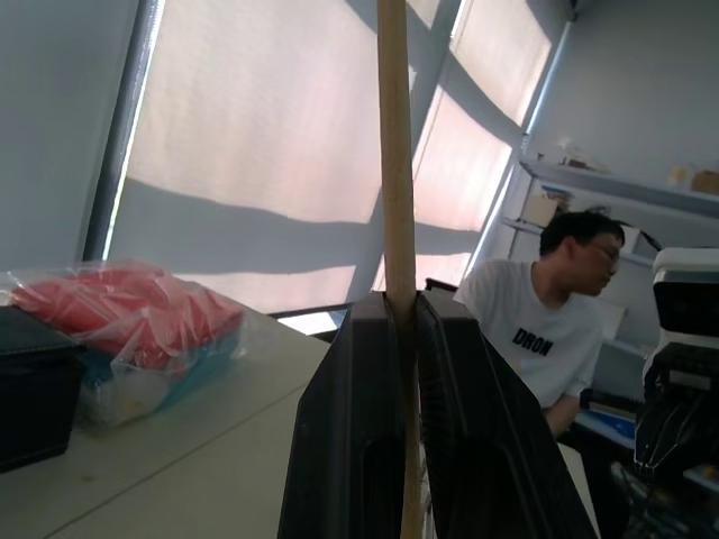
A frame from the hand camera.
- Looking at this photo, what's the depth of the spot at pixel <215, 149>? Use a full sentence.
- The distance between the lens and the spot at pixel <215, 149> is 1.080 meters.
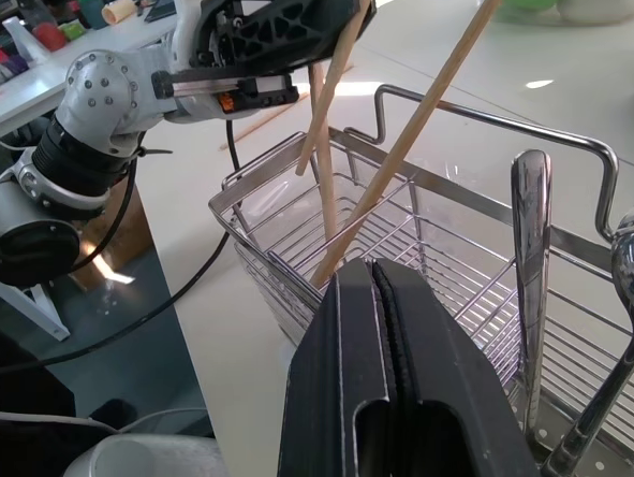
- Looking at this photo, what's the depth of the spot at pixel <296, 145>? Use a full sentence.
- The distance between the lens and the spot at pixel <296, 145> is 0.222 meters.
